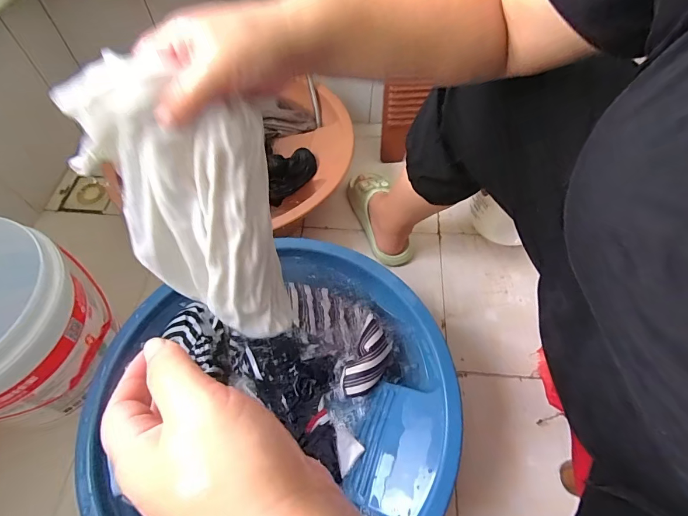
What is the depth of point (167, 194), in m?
0.35
